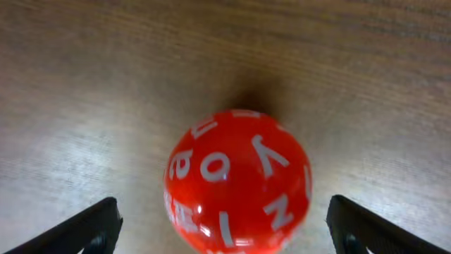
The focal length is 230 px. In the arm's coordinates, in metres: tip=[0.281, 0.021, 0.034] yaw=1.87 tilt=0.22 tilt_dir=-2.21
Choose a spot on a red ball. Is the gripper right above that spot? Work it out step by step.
Red ball: pixel (238, 176)
Going straight down, the gripper lands at: (223, 208)
Error right in the image ≈ 0.007 m
Error up in the image ≈ 0.019 m
Image right, in the arm's axes = (cos(yaw), sin(yaw)) = (cos(1.87), sin(1.87)) = (-0.295, 0.956)
Image up, in the arm's axes = (-sin(yaw), cos(yaw)) = (-0.956, -0.295)
Move = error right * image right + error up * image up = 0.007 * (-0.295, 0.956) + 0.019 * (-0.956, -0.295) = (-0.020, 0.001) m
Goal = tip + move = (0.281, 0.021) + (-0.020, 0.001) = (0.261, 0.022) m
Length of the move = sqrt((-0.020)^2 + 0.001^2) = 0.02002 m
Lined up (within 0.02 m)? 0.02002 >= 0.02, so no
